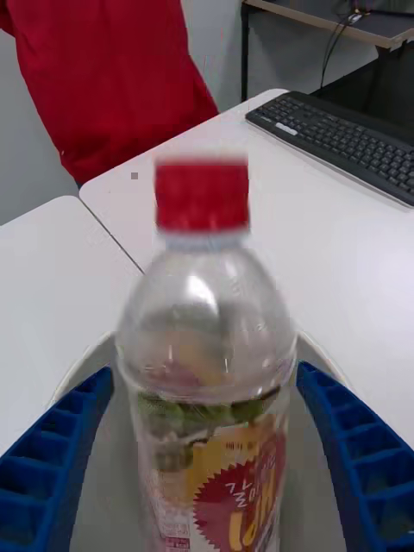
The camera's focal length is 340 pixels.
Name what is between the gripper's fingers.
A clear plastic bottle with a red cap is between the blue fingers.
From the camera, how far is the black keyboard at x=341, y=139? No need to be exact.
Close to 696 mm.
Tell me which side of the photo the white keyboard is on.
The keyboard is black, not white, and it is on the right side.
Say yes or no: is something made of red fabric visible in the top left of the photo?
Yes, there is.
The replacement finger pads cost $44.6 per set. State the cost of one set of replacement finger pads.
$44.6
